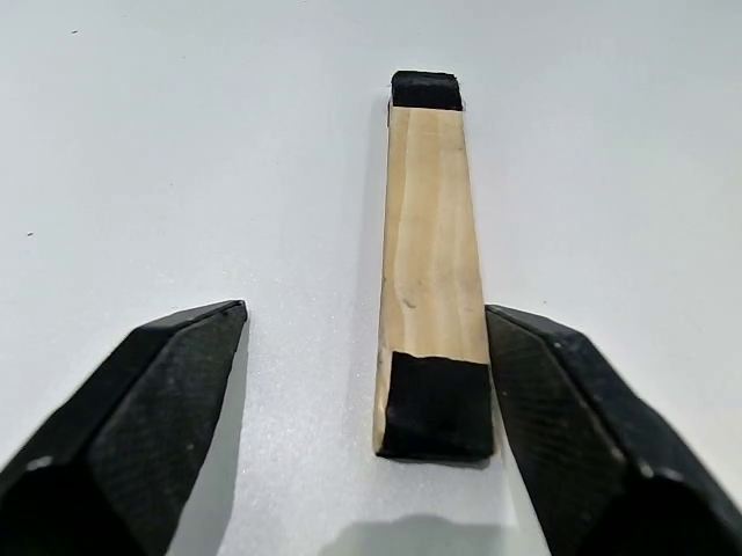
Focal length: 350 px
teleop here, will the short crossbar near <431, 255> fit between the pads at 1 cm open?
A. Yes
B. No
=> B.
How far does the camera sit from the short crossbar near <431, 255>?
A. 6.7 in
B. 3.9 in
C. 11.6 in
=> B.
